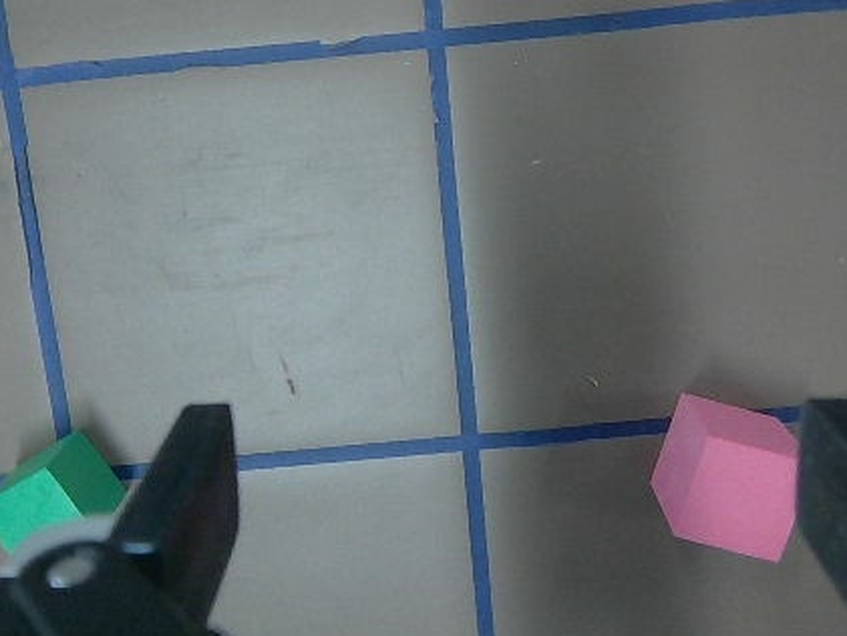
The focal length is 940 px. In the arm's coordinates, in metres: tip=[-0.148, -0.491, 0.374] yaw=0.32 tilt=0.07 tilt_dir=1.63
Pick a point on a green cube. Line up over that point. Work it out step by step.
Green cube: pixel (49, 494)
Spot straight below the gripper: (474, 164)
Gap right in the picture ~ -0.235 m
Gap up in the picture ~ -0.171 m
Picture right, in the arm's axes = (cos(yaw), sin(yaw)) = (cos(0.32), sin(0.32)) = (0.949, 0.315)
Picture up, in the arm's axes = (-sin(yaw), cos(yaw)) = (-0.315, 0.949)
Move = gap right * picture right + gap up * picture up = -0.235 * (0.949, 0.315) + (-0.171) * (-0.315, 0.949) = (-0.169, -0.236) m
New position = tip + move = (-0.148, -0.491) + (-0.169, -0.236) = (-0.317, -0.727) m
Length of the move = sqrt((-0.169)**2 + (-0.236)**2) = 0.290 m
Lined up already (within 0.02 m)? 0.290 >= 0.02, so no
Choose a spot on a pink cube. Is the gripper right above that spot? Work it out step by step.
Pink cube: pixel (729, 475)
Spot straight below the gripper: (474, 164)
Gap right in the picture ~ 0.130 m
Gap up in the picture ~ -0.159 m
Picture right, in the arm's axes = (cos(yaw), sin(yaw)) = (cos(0.32), sin(0.32)) = (0.949, 0.315)
Picture up, in the arm's axes = (-sin(yaw), cos(yaw)) = (-0.315, 0.949)
Move = gap right * picture right + gap up * picture up = 0.130 * (0.949, 0.315) + (-0.159) * (-0.315, 0.949) = (0.173, -0.110) m
New position = tip + move = (-0.148, -0.491) + (0.173, -0.110) = (0.025, -0.601) m
Length of the move = sqrt(0.173**2 + (-0.110)**2) = 0.205 m
Lined up (within 0.02 m)? 0.205 >= 0.02, so no
